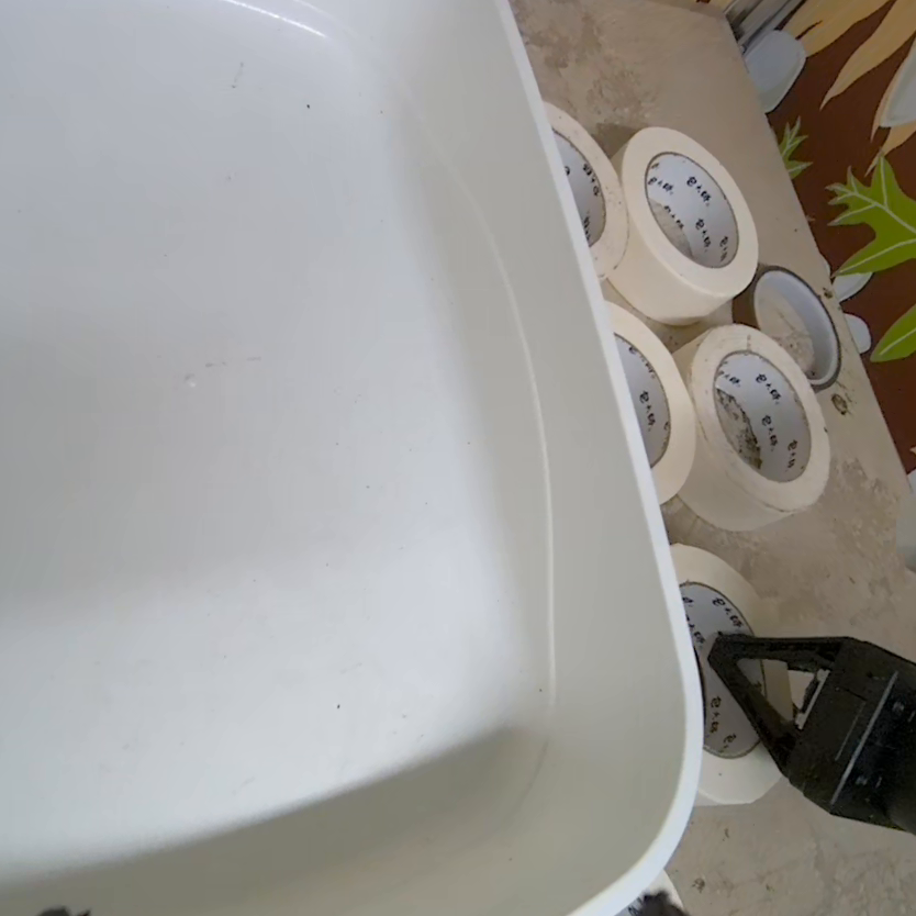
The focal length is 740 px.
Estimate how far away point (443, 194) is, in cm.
40.3
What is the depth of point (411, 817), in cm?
31.7
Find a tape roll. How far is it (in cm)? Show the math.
Location: (718, 249)
Opposite edges: (678, 322), (689, 137)
Size in the image = sqrt((689 - 678)^2 + (322 - 137)^2) = 185 px
True size ≈ 12.2 cm
Depth = focal length * true size / size in the image = 740 * 12.2 / 185 = 48.8 cm
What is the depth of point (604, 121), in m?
0.526
